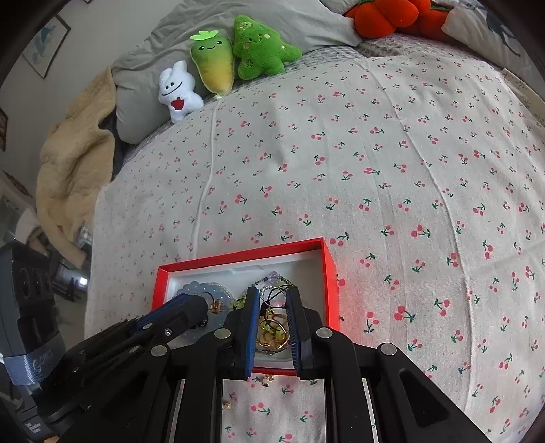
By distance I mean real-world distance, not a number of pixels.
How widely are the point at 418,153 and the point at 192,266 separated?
0.927ft

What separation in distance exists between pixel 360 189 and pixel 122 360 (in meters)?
0.23

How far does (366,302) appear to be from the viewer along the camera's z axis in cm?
15.9

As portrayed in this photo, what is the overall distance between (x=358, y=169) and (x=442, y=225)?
0.11 meters

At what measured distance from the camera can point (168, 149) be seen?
37.6 centimetres

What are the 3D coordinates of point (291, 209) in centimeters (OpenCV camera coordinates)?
(1.8, -3.1, 21.9)

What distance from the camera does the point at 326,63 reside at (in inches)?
11.09

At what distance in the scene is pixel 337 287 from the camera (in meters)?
0.17

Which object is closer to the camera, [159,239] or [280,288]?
[280,288]

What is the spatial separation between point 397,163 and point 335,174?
0.251 feet

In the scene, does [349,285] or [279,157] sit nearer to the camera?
[349,285]

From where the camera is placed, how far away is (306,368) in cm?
6.6

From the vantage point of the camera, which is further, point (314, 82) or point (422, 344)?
point (314, 82)

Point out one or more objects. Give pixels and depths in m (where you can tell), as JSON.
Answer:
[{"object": "box", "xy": [274, 362], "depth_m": 0.132}, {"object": "beige blanket", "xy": [75, 159]}]

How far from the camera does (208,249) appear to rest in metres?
0.25

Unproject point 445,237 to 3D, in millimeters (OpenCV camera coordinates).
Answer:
(156, -2, 145)

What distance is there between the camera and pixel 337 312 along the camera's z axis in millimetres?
154

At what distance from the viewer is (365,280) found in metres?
0.17
